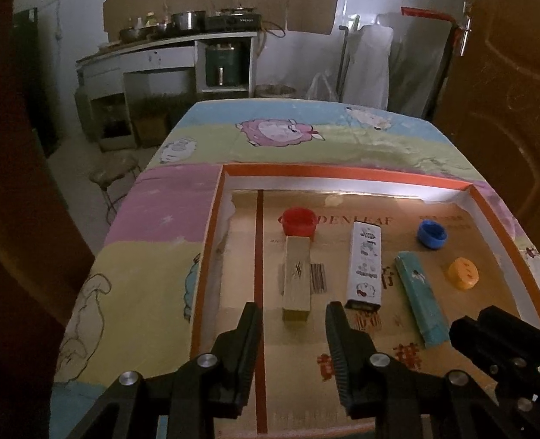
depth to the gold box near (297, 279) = 17 centimetres
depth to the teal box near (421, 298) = 17 centimetres
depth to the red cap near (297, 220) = 22 centimetres
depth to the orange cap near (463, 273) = 18 centimetres
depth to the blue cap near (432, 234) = 21 centimetres
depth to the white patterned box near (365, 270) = 18 centimetres
